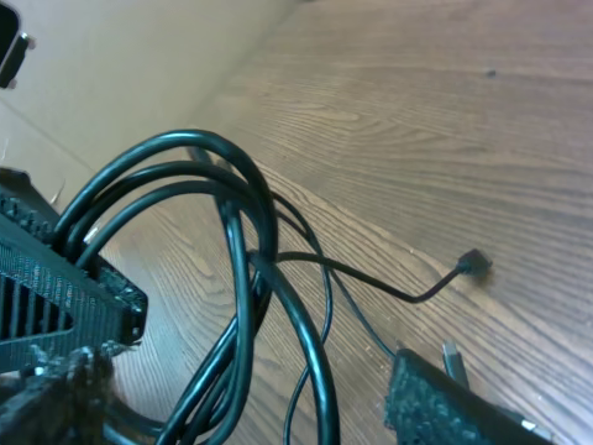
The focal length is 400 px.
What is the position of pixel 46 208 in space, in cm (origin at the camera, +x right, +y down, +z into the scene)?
(-8.6, -0.5, 12.9)

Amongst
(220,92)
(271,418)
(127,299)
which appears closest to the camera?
(127,299)

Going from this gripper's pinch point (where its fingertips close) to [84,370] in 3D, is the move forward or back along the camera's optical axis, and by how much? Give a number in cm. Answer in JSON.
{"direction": "back", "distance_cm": 2.0}

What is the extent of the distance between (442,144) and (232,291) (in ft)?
0.945

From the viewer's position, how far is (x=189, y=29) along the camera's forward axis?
845 millimetres

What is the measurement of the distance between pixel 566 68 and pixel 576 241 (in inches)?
7.53

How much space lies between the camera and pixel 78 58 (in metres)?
0.751

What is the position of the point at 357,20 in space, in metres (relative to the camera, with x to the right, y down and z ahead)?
(0.106, -0.357, 0.717)

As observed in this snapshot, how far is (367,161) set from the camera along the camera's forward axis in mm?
485

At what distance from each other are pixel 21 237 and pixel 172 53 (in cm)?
84.9

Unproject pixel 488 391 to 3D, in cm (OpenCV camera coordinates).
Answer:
(12.7, 11.3, 28.1)

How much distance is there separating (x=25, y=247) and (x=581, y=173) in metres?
0.376

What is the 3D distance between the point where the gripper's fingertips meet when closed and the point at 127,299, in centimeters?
4.5

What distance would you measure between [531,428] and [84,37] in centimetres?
88.7

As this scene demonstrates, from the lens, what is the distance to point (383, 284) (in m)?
0.367

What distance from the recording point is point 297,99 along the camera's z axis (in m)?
0.677

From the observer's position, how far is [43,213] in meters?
0.124

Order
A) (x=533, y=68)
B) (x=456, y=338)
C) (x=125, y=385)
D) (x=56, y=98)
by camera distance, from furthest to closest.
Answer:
1. (x=56, y=98)
2. (x=125, y=385)
3. (x=533, y=68)
4. (x=456, y=338)

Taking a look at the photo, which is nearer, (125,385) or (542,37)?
(542,37)

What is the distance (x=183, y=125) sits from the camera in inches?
36.12

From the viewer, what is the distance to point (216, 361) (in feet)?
0.376

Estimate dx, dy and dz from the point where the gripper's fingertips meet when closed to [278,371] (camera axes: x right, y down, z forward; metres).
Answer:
(-0.008, 0.108, 0.288)

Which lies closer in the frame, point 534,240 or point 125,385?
point 534,240

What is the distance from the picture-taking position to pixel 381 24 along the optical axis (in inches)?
25.95

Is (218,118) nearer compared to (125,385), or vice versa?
(125,385)

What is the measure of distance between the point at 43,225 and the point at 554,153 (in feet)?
1.254

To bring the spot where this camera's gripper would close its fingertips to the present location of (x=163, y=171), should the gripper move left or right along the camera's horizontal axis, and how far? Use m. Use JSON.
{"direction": "left", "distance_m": 0.030}
